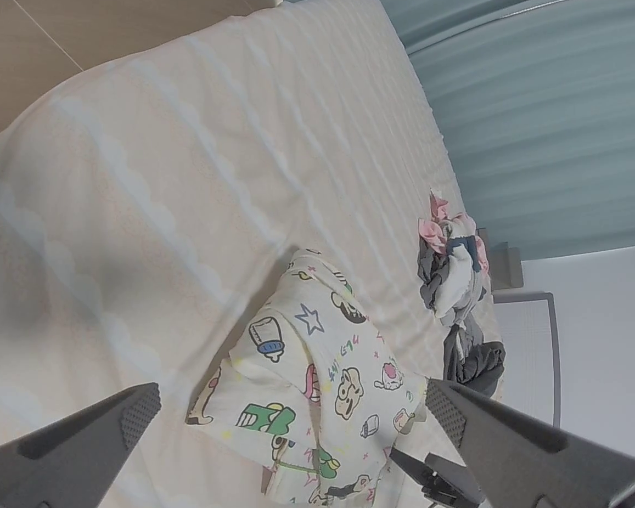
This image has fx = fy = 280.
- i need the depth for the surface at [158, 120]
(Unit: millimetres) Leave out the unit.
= 193
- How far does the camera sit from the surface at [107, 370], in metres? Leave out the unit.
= 0.140
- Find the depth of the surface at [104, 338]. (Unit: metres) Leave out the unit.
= 0.142
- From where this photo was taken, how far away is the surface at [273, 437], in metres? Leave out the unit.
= 0.222
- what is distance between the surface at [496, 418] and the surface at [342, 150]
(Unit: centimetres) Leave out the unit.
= 40.9
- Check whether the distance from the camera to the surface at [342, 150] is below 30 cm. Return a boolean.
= False
